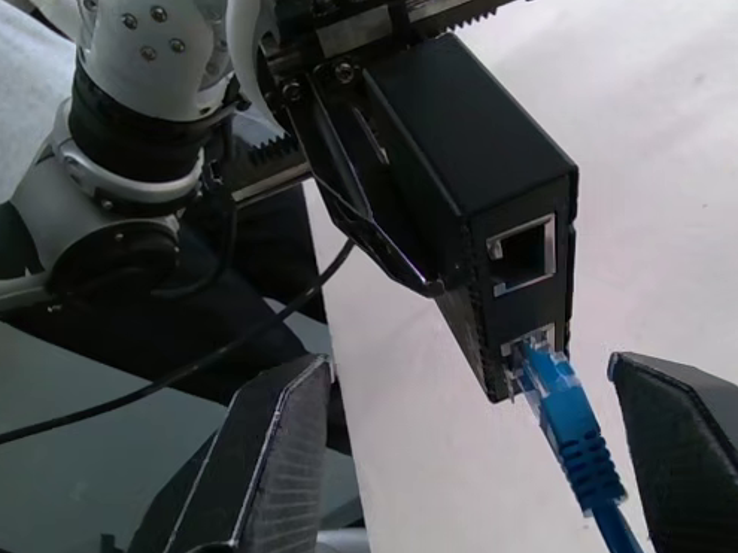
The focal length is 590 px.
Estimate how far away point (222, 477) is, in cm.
6.6
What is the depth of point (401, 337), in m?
0.330
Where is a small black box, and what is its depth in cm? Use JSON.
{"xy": [485, 182], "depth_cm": 9.4}
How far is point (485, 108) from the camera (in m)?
0.103
